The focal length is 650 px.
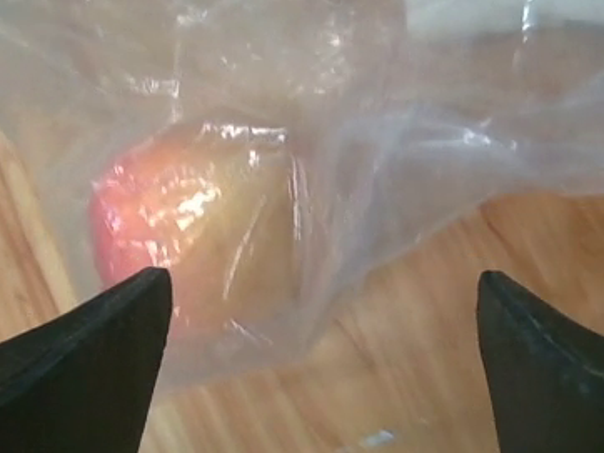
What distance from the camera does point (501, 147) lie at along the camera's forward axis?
0.692 ft

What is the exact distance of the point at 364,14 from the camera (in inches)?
8.60

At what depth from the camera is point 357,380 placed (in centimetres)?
24.1

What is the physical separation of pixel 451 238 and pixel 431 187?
0.020 metres

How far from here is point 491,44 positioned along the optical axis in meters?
0.205

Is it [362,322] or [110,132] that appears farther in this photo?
[110,132]

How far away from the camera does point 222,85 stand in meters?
0.243

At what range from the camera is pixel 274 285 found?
240mm

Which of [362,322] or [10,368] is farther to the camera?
[362,322]

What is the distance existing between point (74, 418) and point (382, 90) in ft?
0.508

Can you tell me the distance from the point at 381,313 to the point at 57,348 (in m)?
0.152

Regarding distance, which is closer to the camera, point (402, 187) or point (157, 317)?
point (157, 317)

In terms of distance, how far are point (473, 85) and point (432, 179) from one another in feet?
0.112

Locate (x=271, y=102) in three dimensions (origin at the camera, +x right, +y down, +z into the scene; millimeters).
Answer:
(-11, -46, 238)

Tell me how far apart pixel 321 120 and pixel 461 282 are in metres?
0.076

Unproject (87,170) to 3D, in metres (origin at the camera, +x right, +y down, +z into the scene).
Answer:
(-0.087, -0.023, 0.270)

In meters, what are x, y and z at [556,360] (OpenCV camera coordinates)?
(0.037, 0.020, 0.093)

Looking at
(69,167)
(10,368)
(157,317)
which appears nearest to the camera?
(10,368)

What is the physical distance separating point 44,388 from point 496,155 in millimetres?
163

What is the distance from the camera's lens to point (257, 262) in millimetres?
238

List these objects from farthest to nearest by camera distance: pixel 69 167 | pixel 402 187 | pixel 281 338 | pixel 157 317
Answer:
pixel 69 167
pixel 281 338
pixel 402 187
pixel 157 317

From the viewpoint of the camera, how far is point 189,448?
0.267 m

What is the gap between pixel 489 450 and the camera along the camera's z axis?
227 mm
